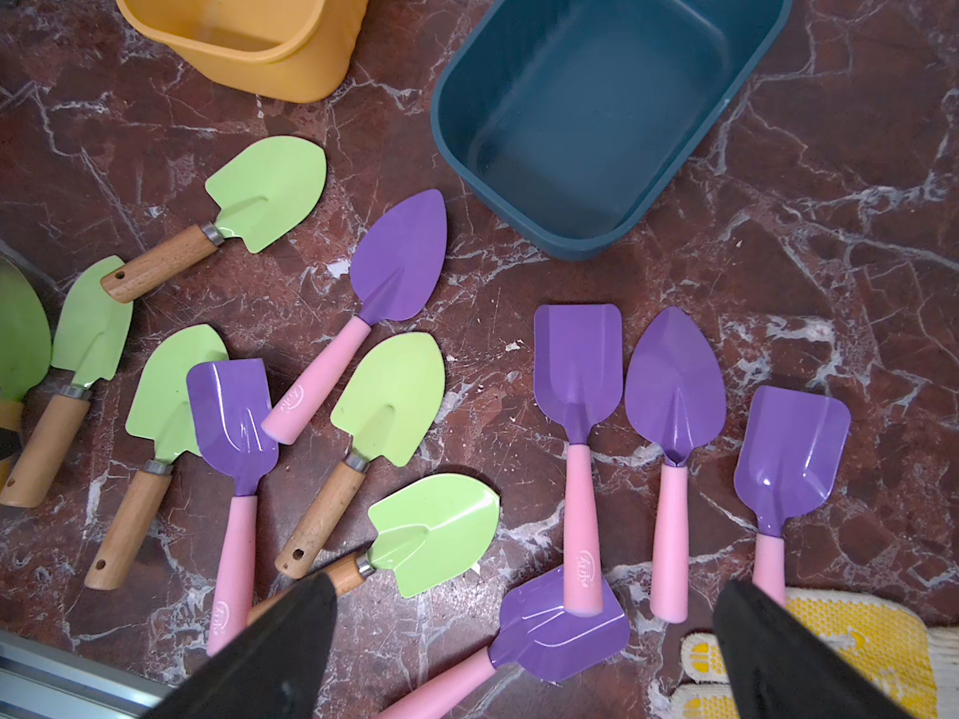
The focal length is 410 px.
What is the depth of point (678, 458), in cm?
29.0
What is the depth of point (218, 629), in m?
0.291
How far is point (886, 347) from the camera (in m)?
0.313
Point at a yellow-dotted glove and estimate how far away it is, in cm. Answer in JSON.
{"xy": [955, 675], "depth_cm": 28.3}
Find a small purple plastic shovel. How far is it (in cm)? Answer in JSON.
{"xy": [798, 424], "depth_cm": 29.3}
